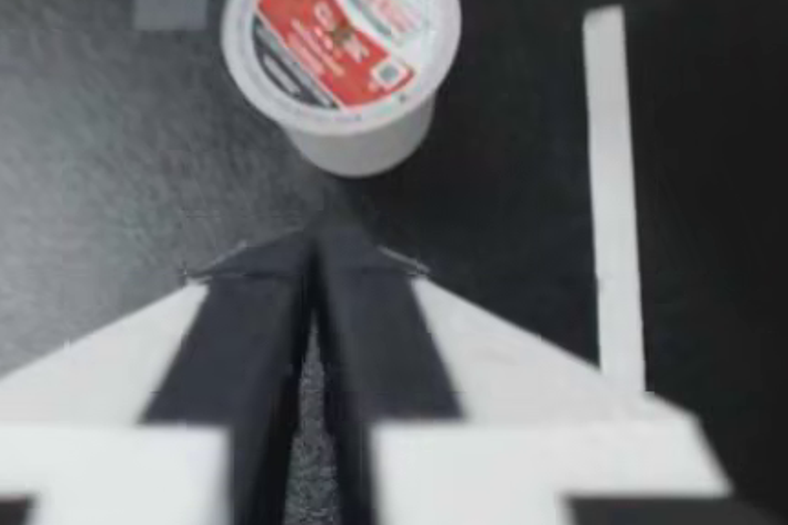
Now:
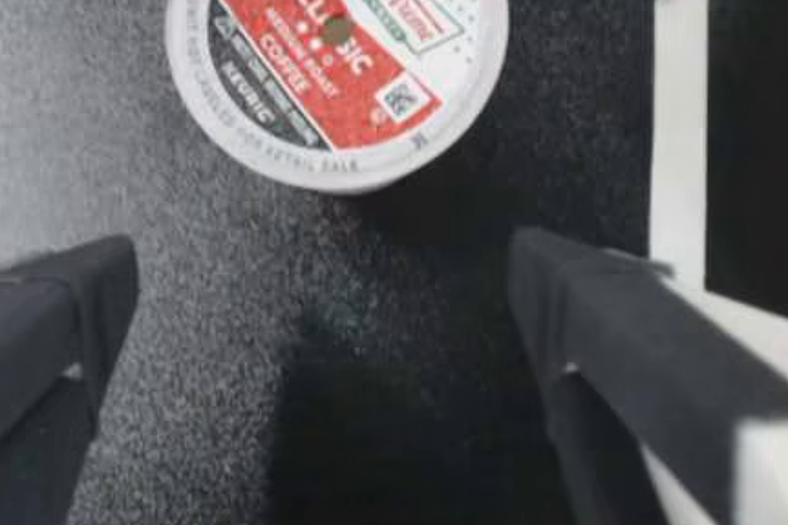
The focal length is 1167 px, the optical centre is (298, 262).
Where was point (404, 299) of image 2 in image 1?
[409, 248]
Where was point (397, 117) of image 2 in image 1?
[387, 85]
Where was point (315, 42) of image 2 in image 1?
[327, 41]
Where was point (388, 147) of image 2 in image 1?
[381, 104]
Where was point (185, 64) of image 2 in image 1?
[237, 61]
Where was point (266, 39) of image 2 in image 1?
[293, 41]
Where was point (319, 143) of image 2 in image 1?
[332, 105]
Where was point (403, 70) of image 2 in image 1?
[389, 54]
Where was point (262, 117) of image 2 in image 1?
[292, 90]
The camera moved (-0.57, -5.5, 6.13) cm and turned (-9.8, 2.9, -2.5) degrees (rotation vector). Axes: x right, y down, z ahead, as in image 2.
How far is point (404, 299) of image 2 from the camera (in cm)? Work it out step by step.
Match in image 1: (409, 248)
Lens distortion: small
With the camera's turn undone = (409, 248) rotated by (9.8, -2.9, 2.5) degrees = (356, 50)
Shift in y = 50 - 299 = -249 px
Pixels from centre = 50 - 262 = -212 px
Depth = (focal length × move down - pixels from centre × move ahead) / shift = (1167 × (-5.5) - (-212) × 6.13) / (-249) = (-6418.5 - (-1299.56)) / (-249) = -5118.94 / (-249) = 20.6 cm
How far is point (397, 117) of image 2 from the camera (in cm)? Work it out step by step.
Match in image 1: (387, 85)
Lens distortion: small
With the camera's turn undone = (387, 85) rotated by (9.8, -2.9, 2.5) degrees = (343, -123)
Shift in y = -123 - 117 = -240 px
Pixels from centre = -123 - 262 = -385 px
Depth = (focal length × move down - pixels from centre × move ahead) / shift = (1167 × (-5.5) - (-385) × 6.13) / (-240) = (-6418.5 - (-2360.05)) / (-240) = -4058.45 / (-240) = 16.9 cm
